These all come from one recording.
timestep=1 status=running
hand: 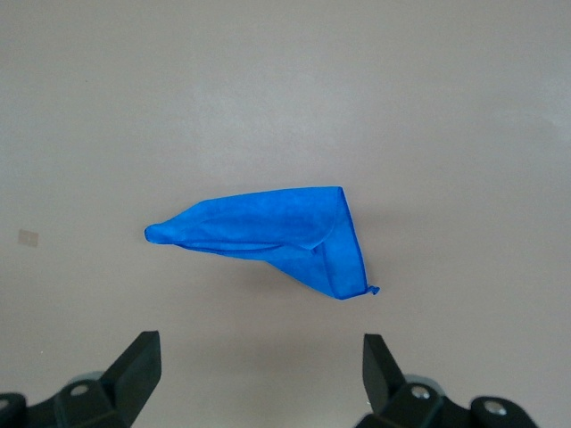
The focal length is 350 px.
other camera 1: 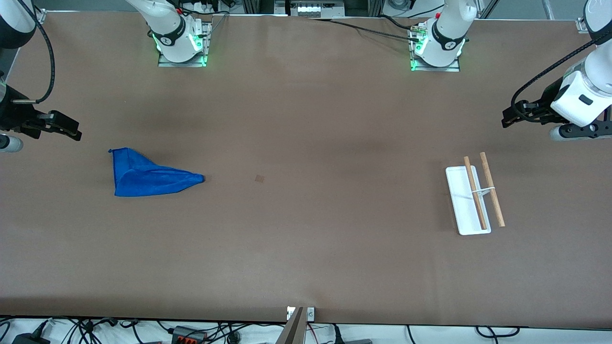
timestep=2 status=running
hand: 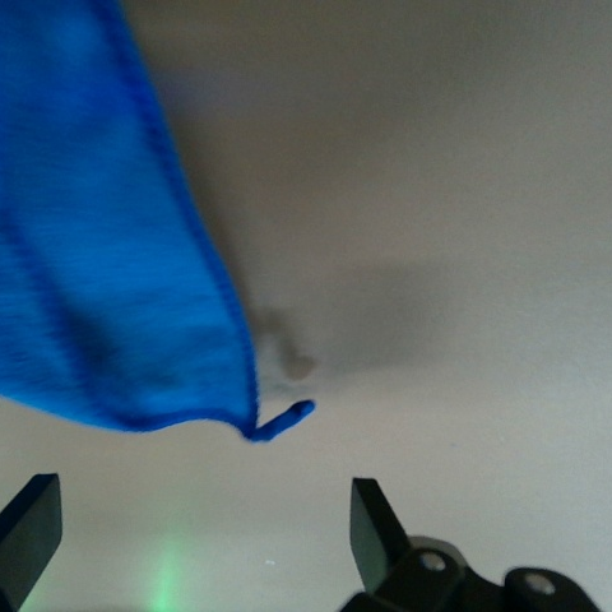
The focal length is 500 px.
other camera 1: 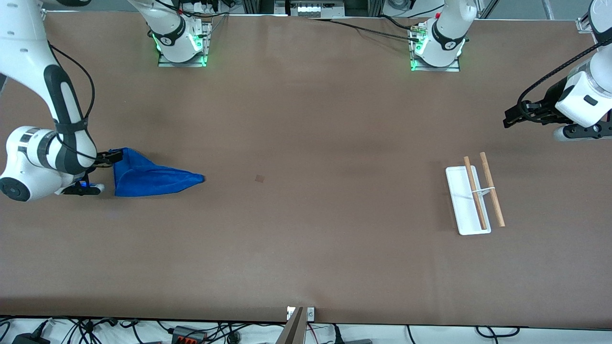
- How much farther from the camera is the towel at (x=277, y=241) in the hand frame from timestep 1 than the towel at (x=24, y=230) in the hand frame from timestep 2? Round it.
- 40 cm.
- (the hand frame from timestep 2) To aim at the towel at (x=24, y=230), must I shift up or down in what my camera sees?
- Up.
